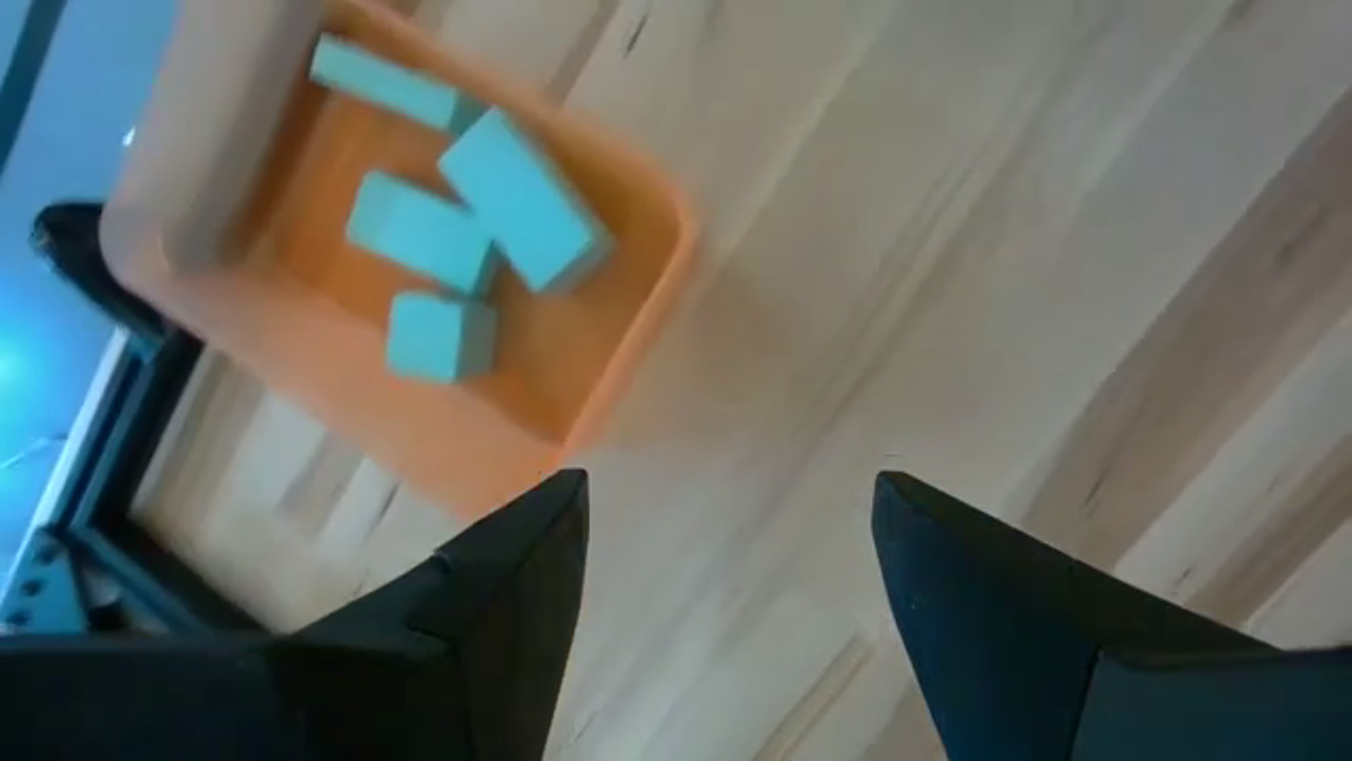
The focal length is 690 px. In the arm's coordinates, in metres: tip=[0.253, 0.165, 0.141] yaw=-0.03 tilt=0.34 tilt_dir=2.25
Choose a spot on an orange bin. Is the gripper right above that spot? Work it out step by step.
Orange bin: pixel (404, 277)
Going straight down, the gripper lands at: (802, 400)
Offset right in the image ≈ -0.166 m
Offset up in the image ≈ 0.050 m
Image right, in the arm's axes = (cos(yaw), sin(yaw)) = (cos(-0.03), sin(-0.03)) = (1.000, -0.030)
Image up, in the arm's axes = (-sin(yaw), cos(yaw)) = (0.030, 1.000)
Move = offset right × image right + offset up × image up = -0.166 × (1.000, -0.030) + 0.050 × (0.030, 1.000) = (-0.165, 0.055) m
Target = tip + move = (0.253, 0.165) + (-0.165, 0.055) = (0.088, 0.220) m
Distance to move = √((-0.165)² + 0.055²) = 0.174 m
Lined up (within 0.02 m)? 0.174 ≥ 0.02, so no
